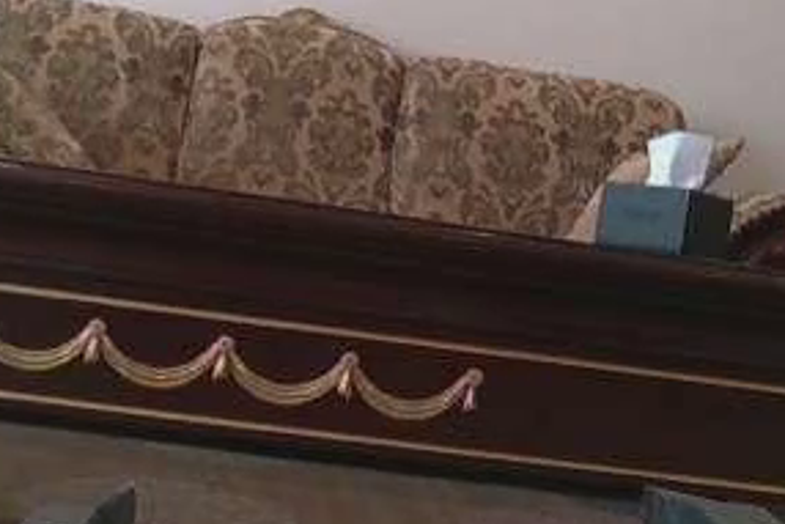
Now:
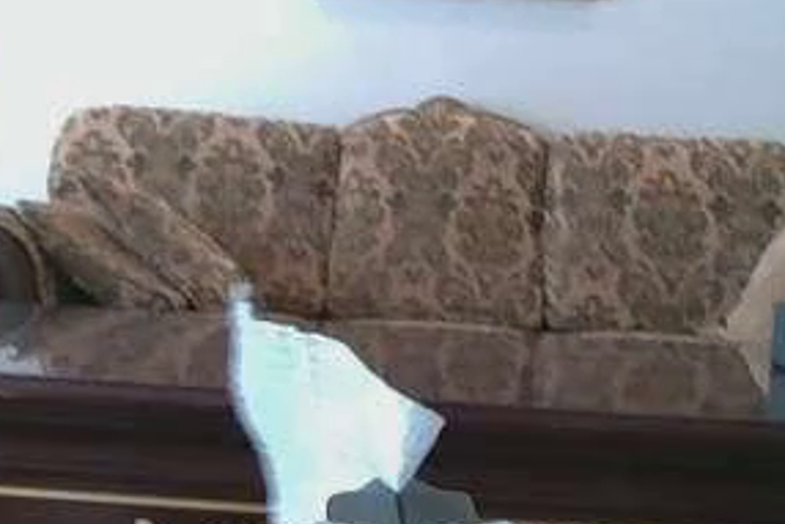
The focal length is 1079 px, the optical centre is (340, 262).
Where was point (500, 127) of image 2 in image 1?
[360, 43]
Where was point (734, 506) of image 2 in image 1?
[548, 326]
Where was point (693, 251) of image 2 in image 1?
[533, 179]
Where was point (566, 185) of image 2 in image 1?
[419, 105]
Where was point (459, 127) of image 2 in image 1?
[319, 38]
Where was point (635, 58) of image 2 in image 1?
out of view
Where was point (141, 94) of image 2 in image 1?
out of view
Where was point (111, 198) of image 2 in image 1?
out of view
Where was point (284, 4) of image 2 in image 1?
out of view
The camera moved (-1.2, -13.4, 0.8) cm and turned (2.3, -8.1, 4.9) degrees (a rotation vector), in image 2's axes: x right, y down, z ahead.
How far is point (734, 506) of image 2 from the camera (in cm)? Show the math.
In image 1: (548, 326)
Lens distortion: small
Without the rotation = (548, 326) rotated by (-2.3, 8.1, -4.9) degrees = (719, 347)
Shift in y = 347 - 506 = -159 px
Pixels from centre = 347 - 262 = 85 px
Depth = (focal length × move down - pixels from centre × move ahead) / shift = (1079 × (-13.4) - 85 × 0.8) / (-159) = (-14458.6 - 68) / (-159) = -14526.6 / (-159) = 91.4 cm
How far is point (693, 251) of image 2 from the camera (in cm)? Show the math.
In image 1: (533, 179)
Lens distortion: small
Without the rotation = (533, 179) rotated by (-2.3, 8.1, -4.9) degrees = (688, 197)
Shift in y = 197 - 251 = -54 px
Pixels from centre = 197 - 262 = -65 px
Depth = (focal length × move down - pixels from centre × move ahead) / shift = (1079 × (-13.4) - (-65) × 0.8) / (-54) = (-14458.6 - (-52)) / (-54) = -14406.6 / (-54) = 266.8 cm
